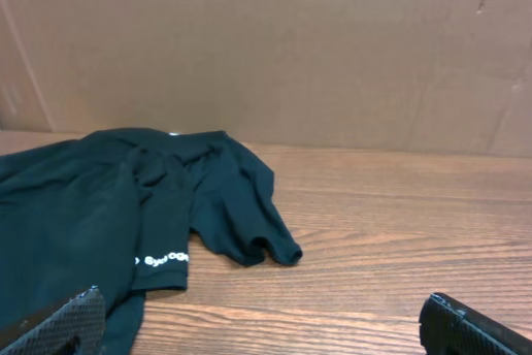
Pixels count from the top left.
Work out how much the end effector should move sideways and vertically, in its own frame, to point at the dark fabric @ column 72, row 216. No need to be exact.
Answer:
9 in left and 5 in down.
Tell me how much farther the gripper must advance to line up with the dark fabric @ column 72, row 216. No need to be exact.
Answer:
10 in.
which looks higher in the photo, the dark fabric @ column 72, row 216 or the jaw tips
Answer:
The dark fabric @ column 72, row 216.
